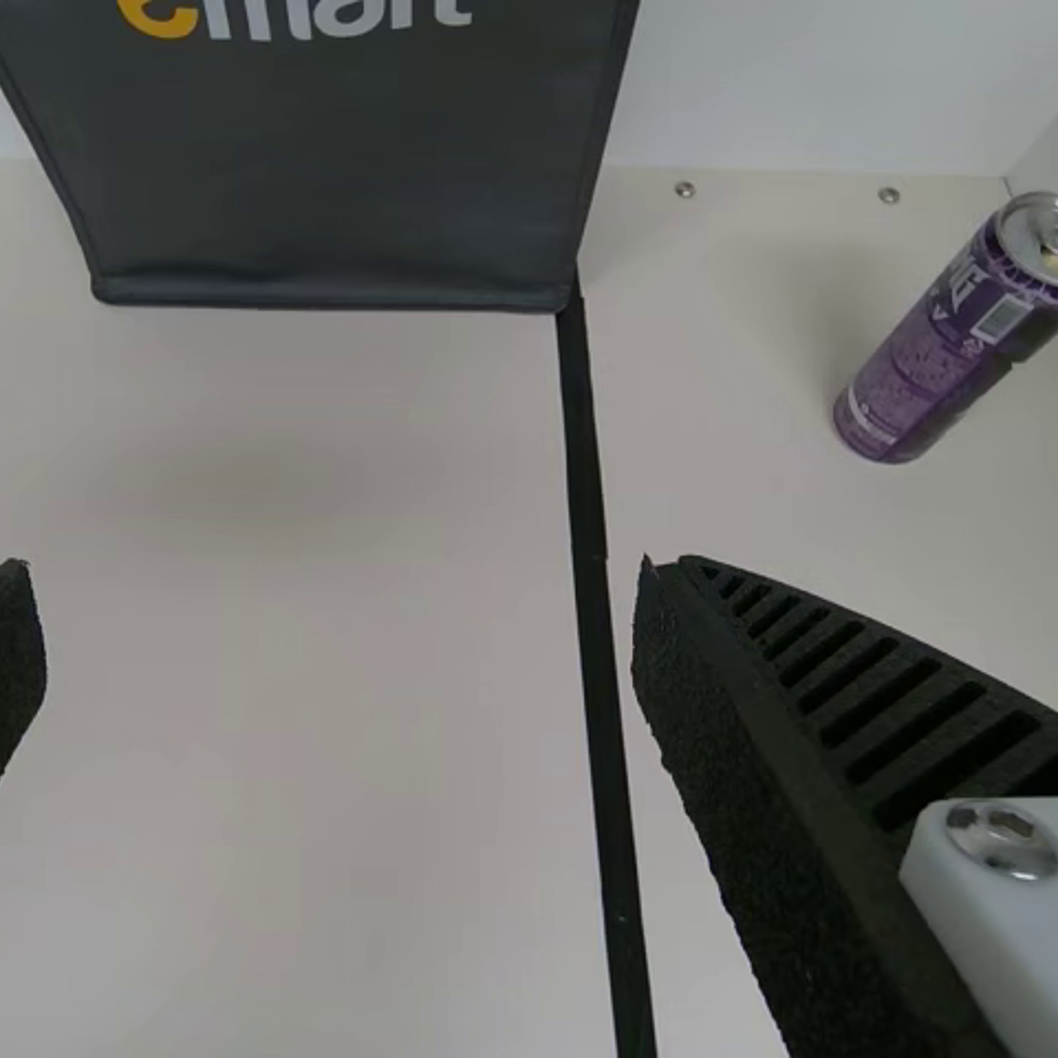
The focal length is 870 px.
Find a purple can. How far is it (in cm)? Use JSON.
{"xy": [959, 342], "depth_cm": 40.7}
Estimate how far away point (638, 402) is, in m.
0.51
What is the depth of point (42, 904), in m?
0.39
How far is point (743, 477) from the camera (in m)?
0.49
